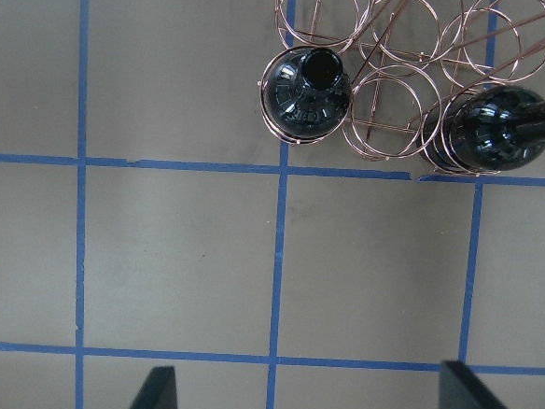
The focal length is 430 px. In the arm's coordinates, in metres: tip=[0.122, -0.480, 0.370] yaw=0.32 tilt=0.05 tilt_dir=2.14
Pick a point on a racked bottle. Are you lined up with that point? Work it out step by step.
Racked bottle: at (301, 106)
Where the gripper would land: (287, 248)
Error right in the image ≈ 0.010 m
Error up in the image ≈ 0.134 m
Image right, in the arm's axes = (cos(yaw), sin(yaw)) = (cos(0.32), sin(0.32)) = (0.949, 0.315)
Image up, in the arm's axes = (-sin(yaw), cos(yaw)) = (-0.315, 0.949)
Move = error right × image right + error up × image up = 0.010 × (0.949, 0.315) + 0.134 × (-0.315, 0.949) = (-0.033, 0.130) m
Target = tip + move = (0.122, -0.480) + (-0.033, 0.130) = (0.089, -0.350) m
Length of the move = √((-0.033)² + 0.130²) = 0.134 m
Lined up (within 0.02 m)? 0.134 ≥ 0.02, so no
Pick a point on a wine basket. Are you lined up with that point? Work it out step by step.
Wine basket: at (406, 77)
Where the gripper would land: (287, 248)
Error right in the image ≈ 0.143 m
Error up in the image ≈ 0.200 m
Image right, in the arm's axes = (cos(yaw), sin(yaw)) = (cos(0.32), sin(0.32)) = (0.949, 0.315)
Image up, in the arm's axes = (-sin(yaw), cos(yaw)) = (-0.315, 0.949)
Move = error right × image right + error up × image up = 0.143 × (0.949, 0.315) + 0.200 × (-0.315, 0.949) = (0.073, 0.235) m
Target = tip + move = (0.122, -0.480) + (0.073, 0.235) = (0.195, -0.245) m
Length of the move = √(0.073² + 0.235²) = 0.246 m
Lined up (within 0.02 m)? 0.246 ≥ 0.02, so no
